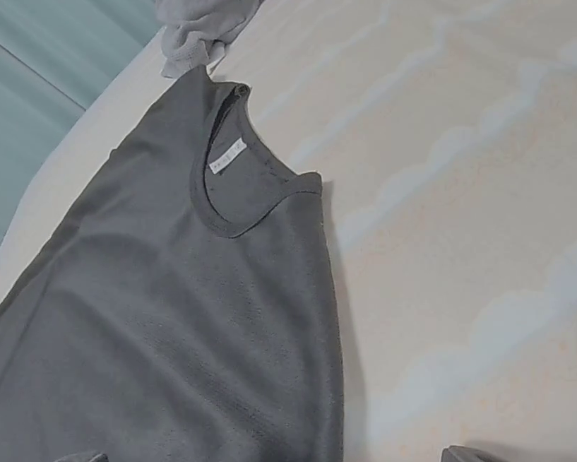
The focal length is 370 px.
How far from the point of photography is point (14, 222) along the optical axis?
1.100 m

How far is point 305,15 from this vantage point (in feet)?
1.172

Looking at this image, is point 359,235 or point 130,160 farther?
point 130,160

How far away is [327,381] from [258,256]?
79 mm

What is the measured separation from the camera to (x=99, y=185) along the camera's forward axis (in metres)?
0.410

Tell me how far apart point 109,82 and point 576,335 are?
184.4 centimetres

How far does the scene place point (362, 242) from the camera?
0.155 metres

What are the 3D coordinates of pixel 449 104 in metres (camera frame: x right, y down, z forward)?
(0.078, -0.062, 0.169)

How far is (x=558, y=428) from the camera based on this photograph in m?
0.079

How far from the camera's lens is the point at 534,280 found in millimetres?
103

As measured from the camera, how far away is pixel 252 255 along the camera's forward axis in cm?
18.9

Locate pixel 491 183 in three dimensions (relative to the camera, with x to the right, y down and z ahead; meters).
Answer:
(0.078, -0.019, 0.131)

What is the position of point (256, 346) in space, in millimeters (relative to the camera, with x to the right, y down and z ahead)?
(-13, 49, 151)

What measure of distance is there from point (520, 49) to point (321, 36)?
18.2 cm

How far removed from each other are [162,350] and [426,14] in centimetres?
27.0

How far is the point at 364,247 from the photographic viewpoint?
15.3cm

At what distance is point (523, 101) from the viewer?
0.142m

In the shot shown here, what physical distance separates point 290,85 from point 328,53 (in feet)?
0.127

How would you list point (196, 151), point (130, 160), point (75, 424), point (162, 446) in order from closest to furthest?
point (162, 446), point (75, 424), point (196, 151), point (130, 160)

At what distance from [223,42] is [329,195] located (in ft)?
1.261

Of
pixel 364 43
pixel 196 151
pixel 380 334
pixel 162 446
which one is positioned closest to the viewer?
pixel 380 334

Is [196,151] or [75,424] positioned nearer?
[75,424]

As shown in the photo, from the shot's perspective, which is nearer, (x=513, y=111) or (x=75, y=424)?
(x=513, y=111)
